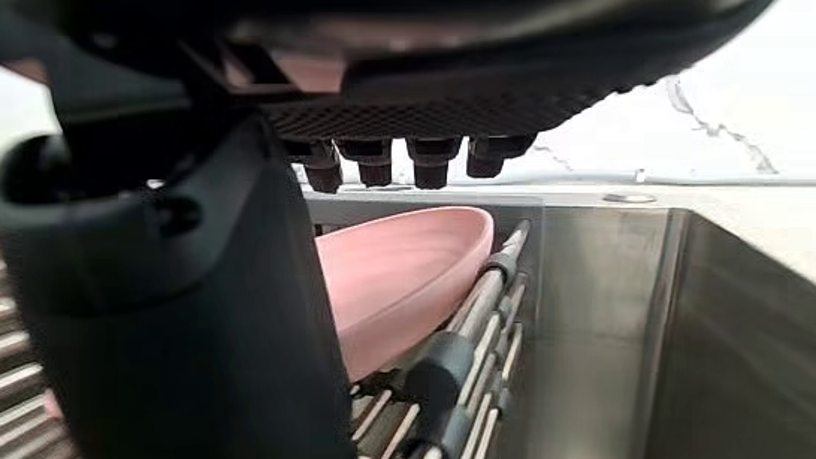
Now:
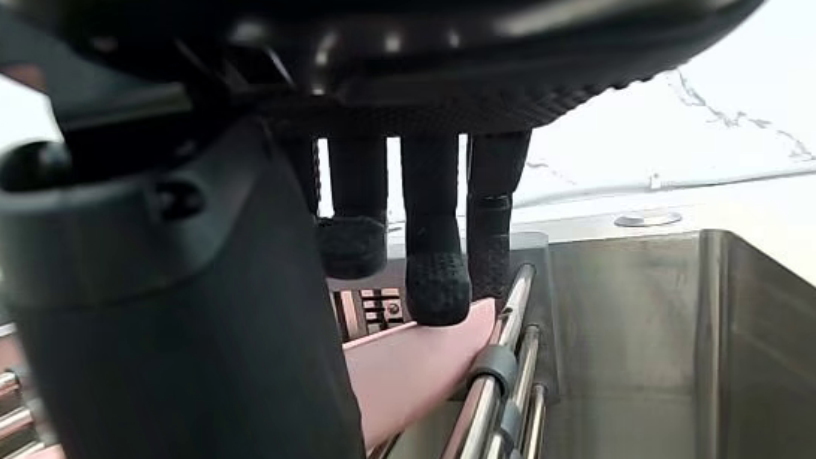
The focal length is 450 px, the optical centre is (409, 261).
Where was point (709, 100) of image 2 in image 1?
[696, 110]
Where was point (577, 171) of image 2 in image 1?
[578, 155]
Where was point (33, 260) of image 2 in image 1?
on the gripper
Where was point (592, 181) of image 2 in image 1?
[589, 166]
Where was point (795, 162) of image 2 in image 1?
[761, 174]
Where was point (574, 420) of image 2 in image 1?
[542, 357]
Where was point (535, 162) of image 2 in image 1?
[544, 141]
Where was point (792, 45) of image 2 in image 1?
[773, 75]
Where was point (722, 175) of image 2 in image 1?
[697, 176]
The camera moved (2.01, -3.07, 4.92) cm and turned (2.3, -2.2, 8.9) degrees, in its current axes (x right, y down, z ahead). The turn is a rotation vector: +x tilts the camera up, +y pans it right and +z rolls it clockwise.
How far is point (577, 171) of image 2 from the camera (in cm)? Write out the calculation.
Same point in image 1: (578, 155)
Lens distortion: small
Without the rotation = (578, 155) rotated by (-2.3, 2.2, -8.9) degrees = (579, 146)
Disparity in y = 146 − 171 = -25 px
Pixels from centre = 146 − 261 = -115 px
Depth = (focal length × move down − pixels from centre × move ahead) / disparity = (450 × (-3.07) − (-115) × 4.92) / (-25) = (-1381.5 − (-565.8)) / (-25) = -815.7 / (-25) = 32.6 cm
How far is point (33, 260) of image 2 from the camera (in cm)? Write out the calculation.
Same point in image 1: it moves with the camera, so can't triangulate
Depth ≈ 4.0 cm
